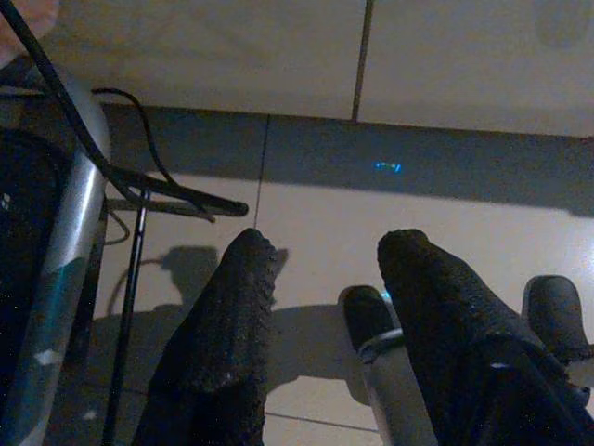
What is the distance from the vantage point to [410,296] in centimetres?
8.4

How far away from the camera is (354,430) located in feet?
1.97

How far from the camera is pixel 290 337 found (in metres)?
0.63

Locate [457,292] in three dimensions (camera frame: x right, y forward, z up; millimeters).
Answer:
(29, 69, -13)

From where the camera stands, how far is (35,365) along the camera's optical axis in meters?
0.21

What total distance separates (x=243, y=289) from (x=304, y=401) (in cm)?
60.7

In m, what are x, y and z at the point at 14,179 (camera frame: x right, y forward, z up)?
(-0.196, 0.255, 0.029)

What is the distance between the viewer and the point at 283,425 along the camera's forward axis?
61.3 centimetres

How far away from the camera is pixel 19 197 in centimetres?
25.4

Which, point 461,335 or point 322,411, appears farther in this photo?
point 322,411

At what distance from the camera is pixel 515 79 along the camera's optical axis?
414 mm

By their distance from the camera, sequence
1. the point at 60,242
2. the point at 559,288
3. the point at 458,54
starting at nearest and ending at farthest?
the point at 60,242 → the point at 458,54 → the point at 559,288

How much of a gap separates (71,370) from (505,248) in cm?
60.5

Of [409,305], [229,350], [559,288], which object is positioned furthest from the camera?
[559,288]

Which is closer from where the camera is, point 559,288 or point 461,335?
point 461,335

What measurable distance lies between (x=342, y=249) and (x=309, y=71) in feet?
0.98

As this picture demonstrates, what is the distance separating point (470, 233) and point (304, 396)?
38.0 centimetres

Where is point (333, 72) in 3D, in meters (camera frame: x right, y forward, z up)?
(0.039, 0.442, 0.177)

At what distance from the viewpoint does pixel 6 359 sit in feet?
0.77

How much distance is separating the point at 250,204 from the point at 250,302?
593 millimetres

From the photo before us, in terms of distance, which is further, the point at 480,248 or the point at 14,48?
the point at 480,248

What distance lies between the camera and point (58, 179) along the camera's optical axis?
248 millimetres

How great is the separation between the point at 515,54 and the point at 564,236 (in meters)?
0.36
